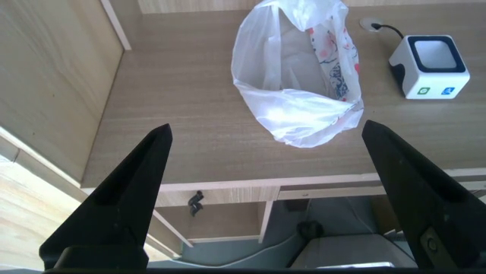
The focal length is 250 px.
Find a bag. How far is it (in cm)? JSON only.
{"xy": [296, 67], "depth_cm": 51.8}
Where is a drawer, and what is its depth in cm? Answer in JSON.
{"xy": [262, 193], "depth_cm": 48.6}
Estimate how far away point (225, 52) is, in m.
0.55
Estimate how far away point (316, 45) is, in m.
0.53
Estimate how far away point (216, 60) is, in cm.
54.0
